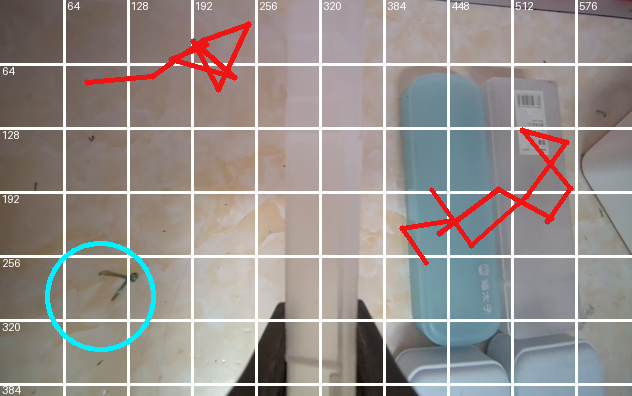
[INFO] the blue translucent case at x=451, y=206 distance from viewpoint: 19 cm
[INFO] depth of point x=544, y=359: 18 cm
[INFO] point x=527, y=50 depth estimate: 24 cm
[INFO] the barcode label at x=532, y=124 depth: 20 cm
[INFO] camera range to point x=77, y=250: 16 cm
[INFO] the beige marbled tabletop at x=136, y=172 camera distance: 17 cm
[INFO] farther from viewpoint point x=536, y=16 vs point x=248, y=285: point x=536, y=16
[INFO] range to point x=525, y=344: 18 cm
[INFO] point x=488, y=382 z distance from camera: 17 cm
